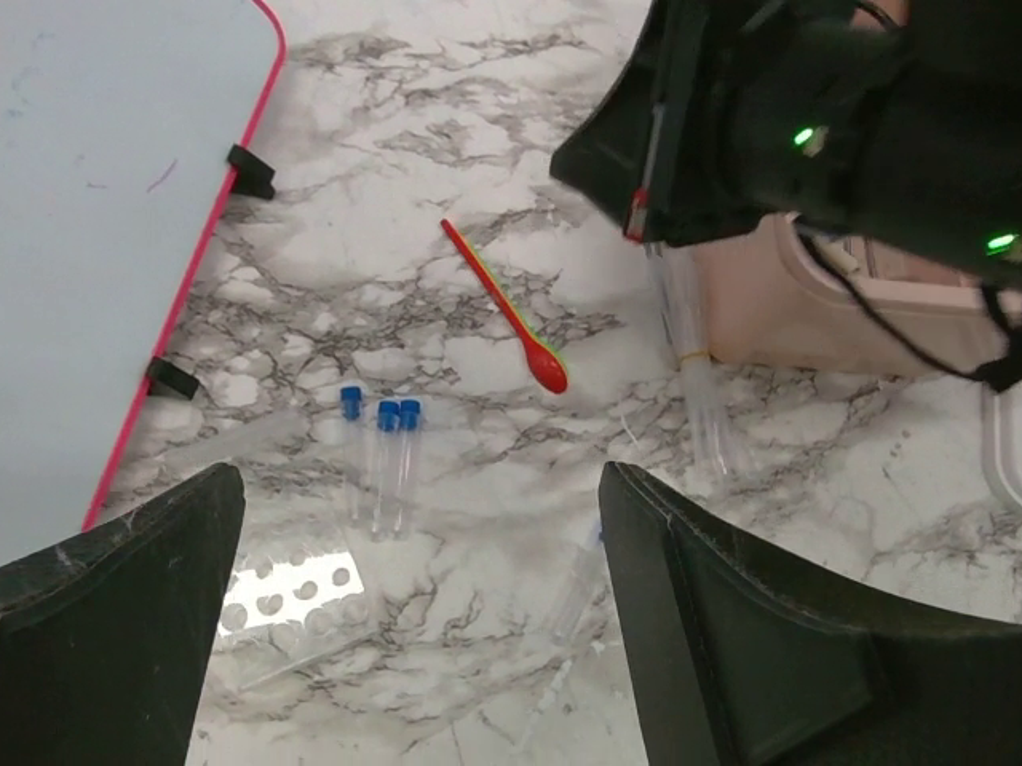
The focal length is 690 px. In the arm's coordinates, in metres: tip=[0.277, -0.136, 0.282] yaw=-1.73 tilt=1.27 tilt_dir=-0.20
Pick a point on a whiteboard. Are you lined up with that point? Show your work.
Whiteboard: pixel (7, 134)
Spot straight below the gripper: (382, 603)
Error right in the image ≈ -0.199 m
Error up in the image ≈ 0.212 m
Image right, in the arm's axes = (cos(yaw), sin(yaw)) = (cos(-1.73), sin(-1.73)) = (-0.159, -0.987)
Image up, in the arm's axes = (-sin(yaw), cos(yaw)) = (0.987, -0.159)
Move = error right · image right + error up · image up = -0.199 · (-0.159, -0.987) + 0.212 · (0.987, -0.159) = (0.241, 0.163) m
Goal = tip + move = (0.277, -0.136) + (0.241, 0.163) = (0.518, 0.027) m
Distance to move = √(0.241² + 0.163²) = 0.291 m
Lined up (within 0.02 m)? 0.291 ≥ 0.02, so no
